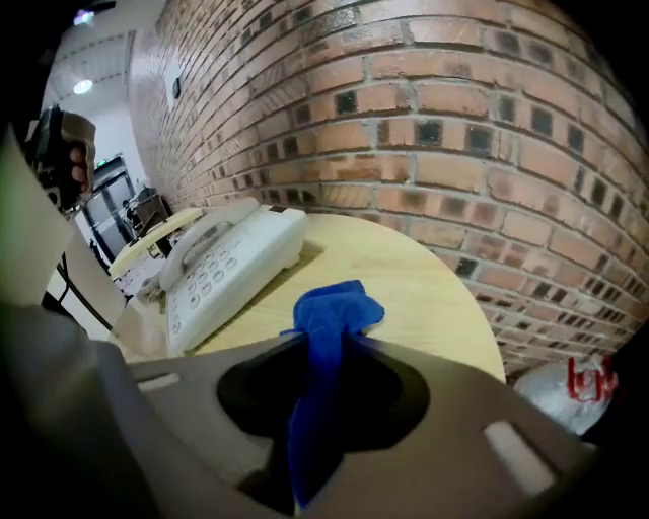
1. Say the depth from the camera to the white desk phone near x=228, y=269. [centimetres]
14.8
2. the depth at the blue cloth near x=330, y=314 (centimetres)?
10.7
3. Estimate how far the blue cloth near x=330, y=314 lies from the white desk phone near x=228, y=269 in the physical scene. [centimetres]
11.8
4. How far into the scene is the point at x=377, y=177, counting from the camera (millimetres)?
263
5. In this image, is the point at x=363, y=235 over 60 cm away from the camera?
No
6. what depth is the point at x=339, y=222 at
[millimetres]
317
